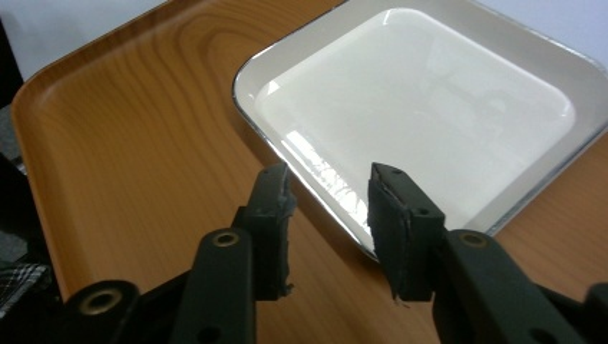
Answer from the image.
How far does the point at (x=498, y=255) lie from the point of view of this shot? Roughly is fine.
The point at (x=498, y=255) has a depth from the camera of 6 cm.
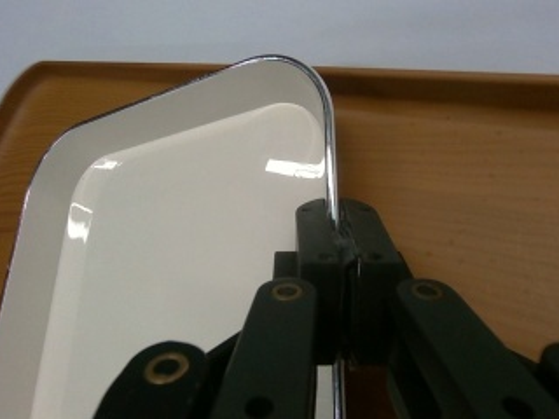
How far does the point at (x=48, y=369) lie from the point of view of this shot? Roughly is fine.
The point at (x=48, y=369) has a depth from the camera of 16 cm.
